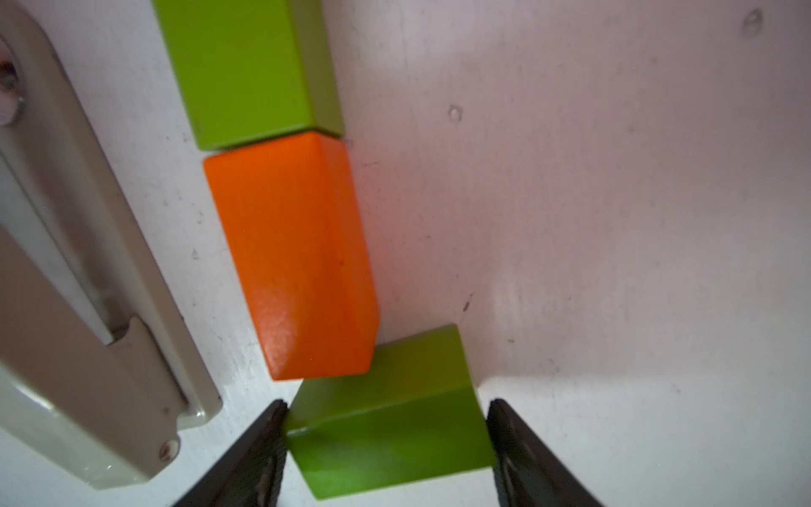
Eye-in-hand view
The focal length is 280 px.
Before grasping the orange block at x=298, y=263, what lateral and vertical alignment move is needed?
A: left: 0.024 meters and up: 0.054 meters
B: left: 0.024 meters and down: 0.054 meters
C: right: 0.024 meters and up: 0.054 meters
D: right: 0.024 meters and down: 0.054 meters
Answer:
A
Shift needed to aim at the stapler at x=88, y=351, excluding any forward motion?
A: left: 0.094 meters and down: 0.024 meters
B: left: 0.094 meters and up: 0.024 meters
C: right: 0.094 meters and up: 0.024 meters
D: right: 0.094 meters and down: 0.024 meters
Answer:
B
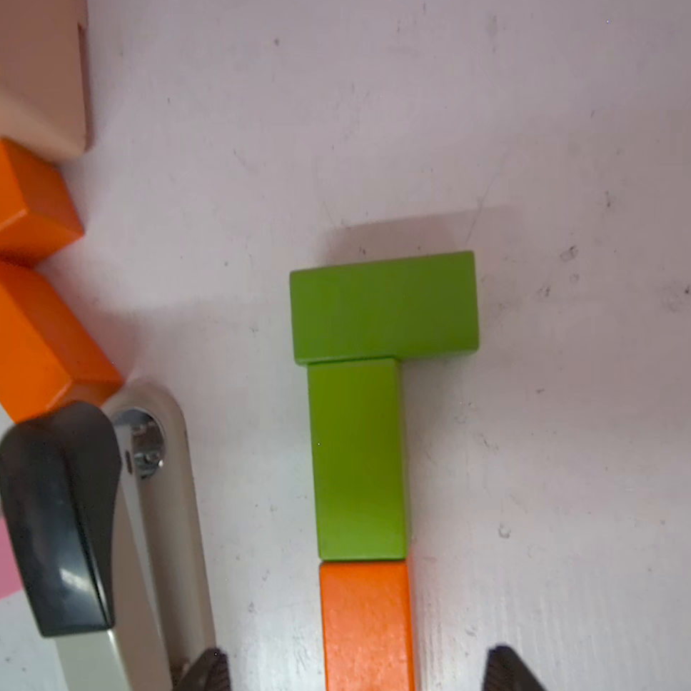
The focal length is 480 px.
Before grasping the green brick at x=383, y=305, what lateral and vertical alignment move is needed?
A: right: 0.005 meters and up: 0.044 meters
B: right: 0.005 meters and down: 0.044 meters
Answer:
A
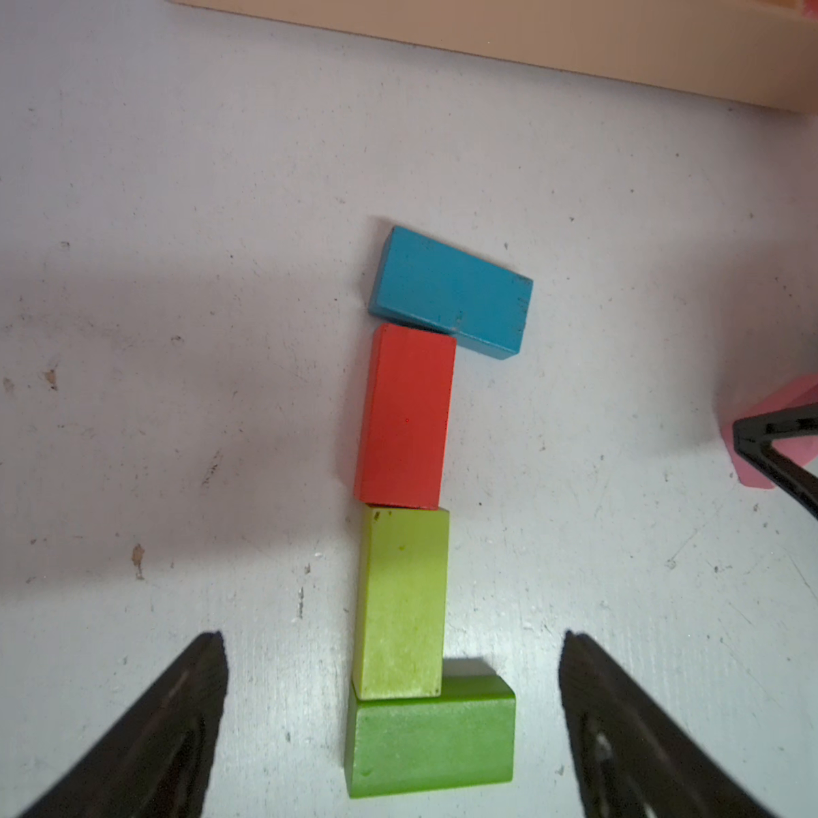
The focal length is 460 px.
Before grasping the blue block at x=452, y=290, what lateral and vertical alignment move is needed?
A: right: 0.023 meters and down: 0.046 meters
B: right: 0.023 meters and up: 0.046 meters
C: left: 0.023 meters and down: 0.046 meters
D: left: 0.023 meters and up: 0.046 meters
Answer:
B
